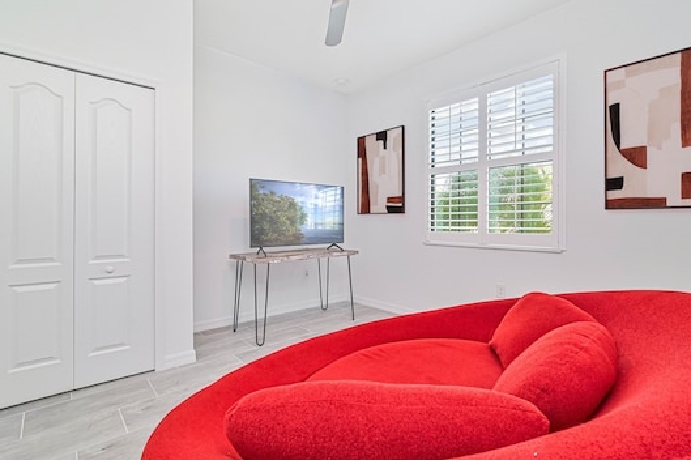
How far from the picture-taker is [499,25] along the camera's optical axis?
9.83 feet

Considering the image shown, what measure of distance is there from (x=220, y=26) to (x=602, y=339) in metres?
3.46

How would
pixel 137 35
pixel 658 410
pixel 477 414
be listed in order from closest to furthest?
pixel 658 410 < pixel 477 414 < pixel 137 35

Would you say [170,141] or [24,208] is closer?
[24,208]

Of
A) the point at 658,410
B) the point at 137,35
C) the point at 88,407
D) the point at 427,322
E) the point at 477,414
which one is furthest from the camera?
the point at 137,35

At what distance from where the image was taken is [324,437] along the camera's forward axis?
54 cm

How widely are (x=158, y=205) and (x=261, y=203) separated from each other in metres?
0.98

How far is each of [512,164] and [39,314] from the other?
3.59 metres

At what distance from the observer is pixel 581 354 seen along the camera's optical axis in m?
0.73

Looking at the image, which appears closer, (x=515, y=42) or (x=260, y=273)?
(x=515, y=42)

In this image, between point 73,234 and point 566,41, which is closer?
point 73,234

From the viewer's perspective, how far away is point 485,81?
125 inches

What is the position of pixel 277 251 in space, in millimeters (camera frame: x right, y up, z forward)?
(-743, -238, 3782)

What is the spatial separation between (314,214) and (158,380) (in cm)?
204

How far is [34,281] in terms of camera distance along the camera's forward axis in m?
2.05

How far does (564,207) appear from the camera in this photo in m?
2.73

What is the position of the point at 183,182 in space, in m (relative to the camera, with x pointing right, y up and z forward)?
(-1.21, 0.36, 2.58)

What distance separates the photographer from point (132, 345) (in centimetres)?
239

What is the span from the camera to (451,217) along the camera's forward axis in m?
3.49

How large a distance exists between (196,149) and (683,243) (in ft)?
12.7

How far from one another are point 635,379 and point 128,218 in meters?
2.69

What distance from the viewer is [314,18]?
289 cm

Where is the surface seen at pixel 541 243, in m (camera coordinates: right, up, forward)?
(1.63, -0.11, 2.85)
